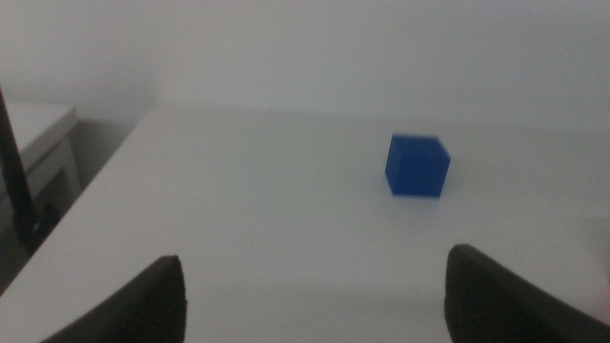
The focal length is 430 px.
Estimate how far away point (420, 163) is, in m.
0.439
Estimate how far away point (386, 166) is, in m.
0.496
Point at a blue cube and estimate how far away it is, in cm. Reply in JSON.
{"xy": [417, 156], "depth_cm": 43.5}
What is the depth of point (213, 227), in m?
0.402
